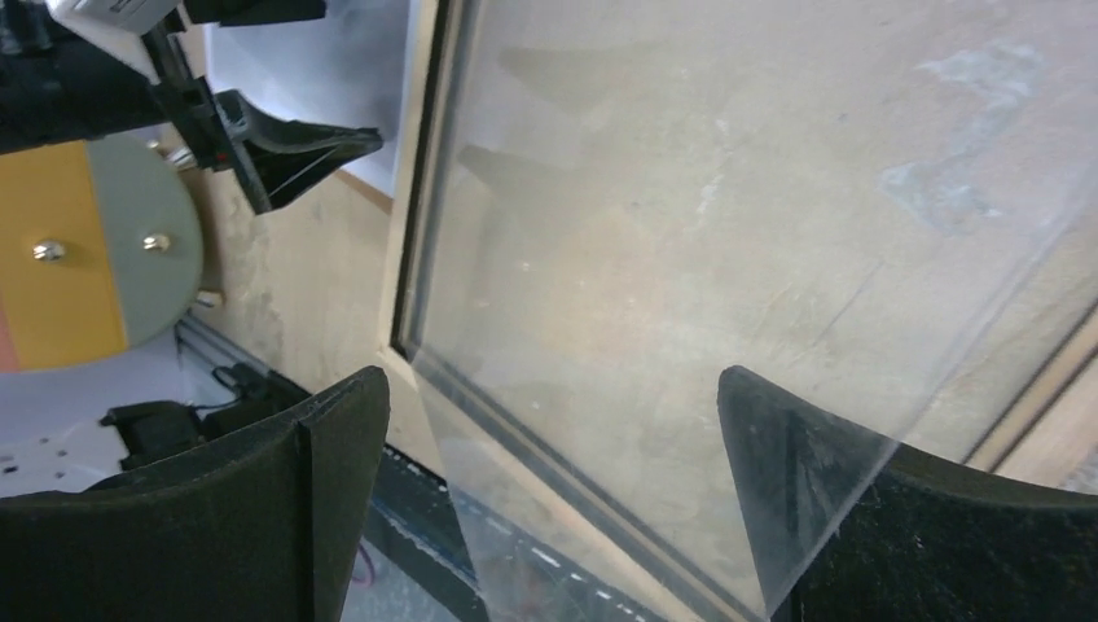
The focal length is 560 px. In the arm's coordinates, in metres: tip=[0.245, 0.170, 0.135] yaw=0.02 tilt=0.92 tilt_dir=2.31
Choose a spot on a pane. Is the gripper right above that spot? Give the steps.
Pane: pixel (768, 187)
Spot straight below the gripper: (746, 299)
Offset right in the picture ≈ 0.006 m
Offset up in the picture ≈ 0.047 m
Picture right, in the arm's axes = (cos(yaw), sin(yaw)) = (cos(0.02), sin(0.02)) = (1.000, 0.020)
Picture up, in the arm's axes = (-sin(yaw), cos(yaw)) = (-0.020, 1.000)
Move = offset right × picture right + offset up × picture up = 0.006 × (1.000, 0.020) + 0.047 × (-0.020, 1.000) = (0.005, 0.047) m
New position = tip + move = (0.245, 0.170) + (0.005, 0.047) = (0.250, 0.217) m
Length of the move = √(0.005² + 0.047²) = 0.047 m
Lined up (within 0.02 m)? 0.047 ≥ 0.02, so no
